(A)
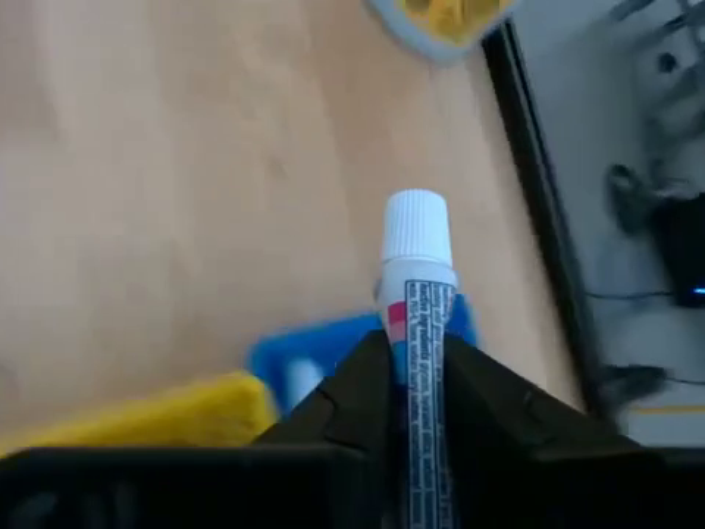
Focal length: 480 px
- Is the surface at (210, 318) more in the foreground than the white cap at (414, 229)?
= No
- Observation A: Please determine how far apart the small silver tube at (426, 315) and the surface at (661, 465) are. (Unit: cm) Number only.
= 5.8
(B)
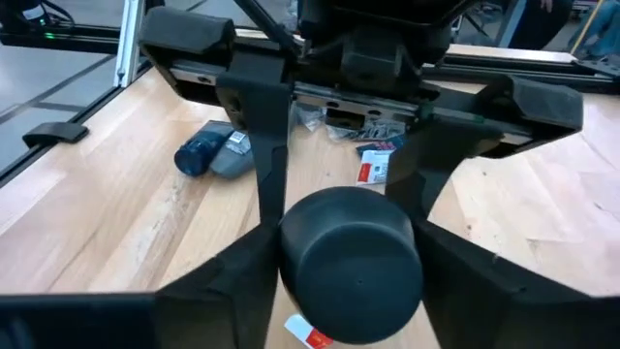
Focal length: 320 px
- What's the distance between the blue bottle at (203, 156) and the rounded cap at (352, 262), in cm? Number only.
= 24.4
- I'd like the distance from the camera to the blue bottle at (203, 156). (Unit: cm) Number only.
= 29.2
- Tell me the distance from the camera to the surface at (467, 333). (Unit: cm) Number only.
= 7.2
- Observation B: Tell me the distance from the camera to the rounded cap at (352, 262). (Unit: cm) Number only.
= 7.9
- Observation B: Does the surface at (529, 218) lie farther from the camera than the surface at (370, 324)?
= Yes
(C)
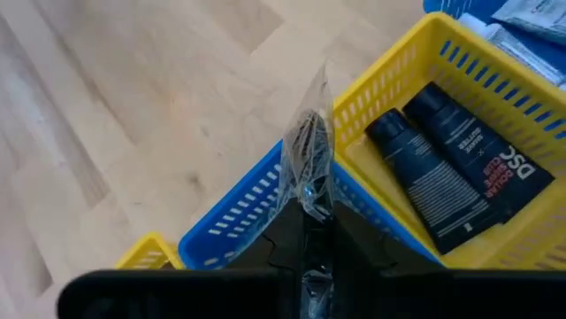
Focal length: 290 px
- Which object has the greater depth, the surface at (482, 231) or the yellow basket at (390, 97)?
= yellow basket at (390, 97)
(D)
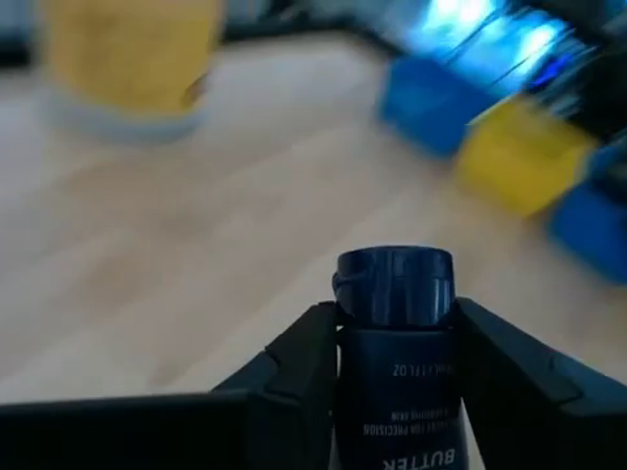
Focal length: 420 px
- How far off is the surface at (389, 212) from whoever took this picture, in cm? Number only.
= 34.4
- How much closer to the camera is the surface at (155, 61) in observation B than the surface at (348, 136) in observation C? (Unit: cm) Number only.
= 9.7
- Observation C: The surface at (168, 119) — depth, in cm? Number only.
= 28.0
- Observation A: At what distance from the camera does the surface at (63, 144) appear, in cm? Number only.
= 21.1
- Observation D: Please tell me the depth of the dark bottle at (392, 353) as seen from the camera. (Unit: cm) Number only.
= 8.8
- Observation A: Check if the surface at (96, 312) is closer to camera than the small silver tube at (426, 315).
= No
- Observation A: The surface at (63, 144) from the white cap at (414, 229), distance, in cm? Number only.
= 18.1
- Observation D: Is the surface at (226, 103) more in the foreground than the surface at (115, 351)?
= No
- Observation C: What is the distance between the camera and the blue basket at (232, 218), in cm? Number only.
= 20.5
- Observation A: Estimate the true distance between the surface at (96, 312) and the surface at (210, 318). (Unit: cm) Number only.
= 4.8
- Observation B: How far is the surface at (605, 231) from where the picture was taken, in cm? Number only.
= 26.9
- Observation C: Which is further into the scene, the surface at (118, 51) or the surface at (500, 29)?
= surface at (118, 51)
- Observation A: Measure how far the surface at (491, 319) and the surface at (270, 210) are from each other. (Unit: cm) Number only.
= 16.3
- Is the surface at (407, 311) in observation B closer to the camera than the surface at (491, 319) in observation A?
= Yes
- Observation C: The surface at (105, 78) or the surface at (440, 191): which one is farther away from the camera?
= surface at (105, 78)
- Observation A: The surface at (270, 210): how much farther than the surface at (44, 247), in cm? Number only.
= 5.6
